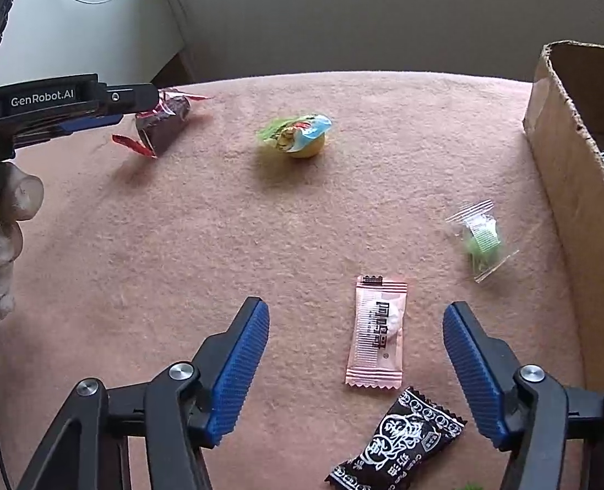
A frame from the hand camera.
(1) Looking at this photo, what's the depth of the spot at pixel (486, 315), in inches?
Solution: Roughly 5.0 inches.
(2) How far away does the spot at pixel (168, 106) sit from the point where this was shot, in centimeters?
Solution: It's 22.8 centimeters away.
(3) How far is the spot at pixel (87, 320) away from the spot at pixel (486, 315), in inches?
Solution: It's about 8.5 inches.
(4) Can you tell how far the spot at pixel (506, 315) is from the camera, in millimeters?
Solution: It's 124 millimeters away.
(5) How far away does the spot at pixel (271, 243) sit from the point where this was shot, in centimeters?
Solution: 17.3 centimeters, roughly.
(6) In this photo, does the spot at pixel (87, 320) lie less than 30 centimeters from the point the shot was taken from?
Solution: yep
